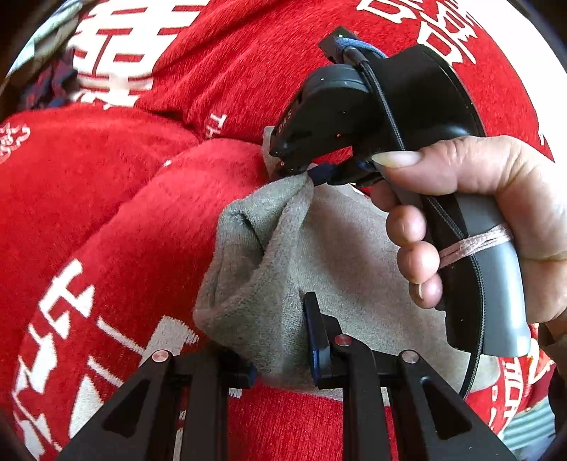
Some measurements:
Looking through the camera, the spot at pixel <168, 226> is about 0.16 m away.
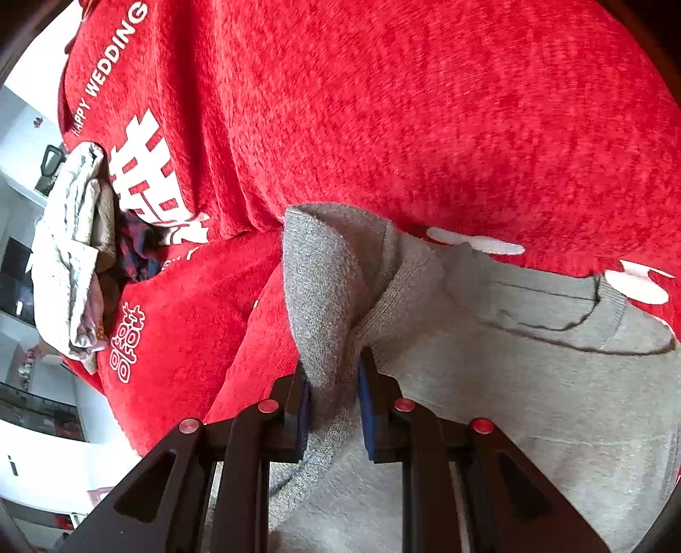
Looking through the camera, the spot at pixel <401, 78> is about 0.10 m away.
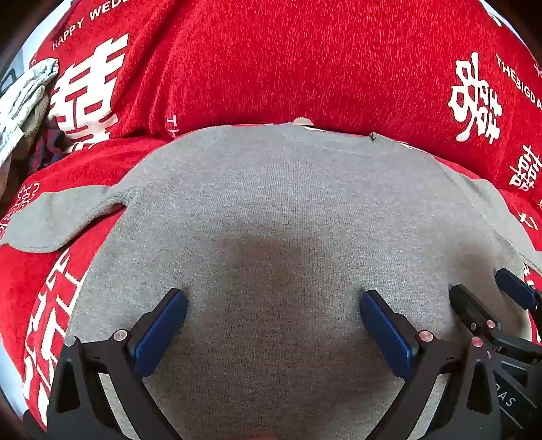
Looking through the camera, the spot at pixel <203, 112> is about 0.31 m away.
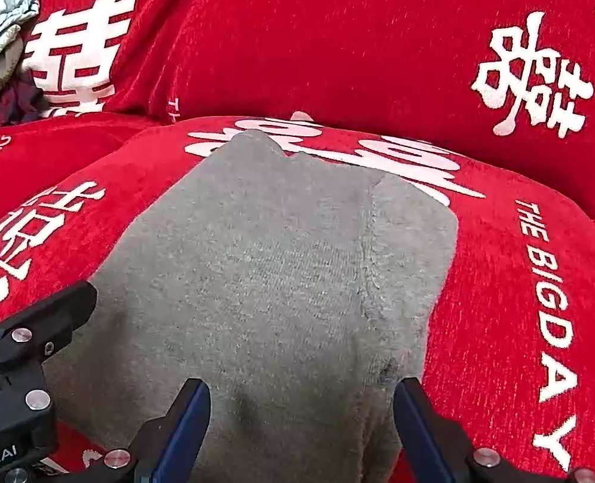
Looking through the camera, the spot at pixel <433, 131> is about 0.51 m away.
